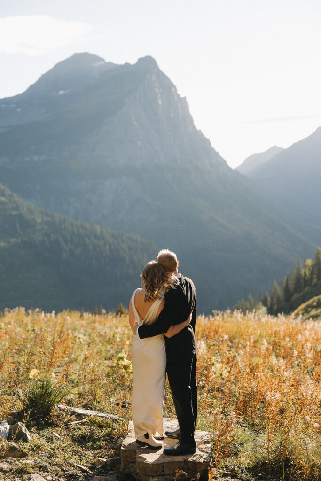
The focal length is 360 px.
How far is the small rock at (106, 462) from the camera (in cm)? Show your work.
Edge pixels: (93, 463), (119, 461)
True span ≈ 28.5 cm
Span in the image = √((119 - 93)² + (463 - 461)²) = 26 px
Distance from the camera = focal length · true span / span in the image = 360 · 28.5 / 26 = 394.6 cm
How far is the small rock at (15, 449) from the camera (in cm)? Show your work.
Edge pixels: (4, 454), (26, 453)
True span ≈ 24.4 cm
Span in the image = √((26 - 4)² + (454 - 453)²) = 22 px
Distance from the camera = focal length · true span / span in the image = 360 · 24.4 / 22 = 399.3 cm
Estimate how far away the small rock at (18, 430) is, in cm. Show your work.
Edge pixels: (8, 436), (30, 437)
True span ≈ 26.1 cm
Span in the image = √((30 - 8)² + (437 - 436)²) = 22 px
Distance from the camera = focal length · true span / span in the image = 360 · 26.1 / 22 = 427.1 cm
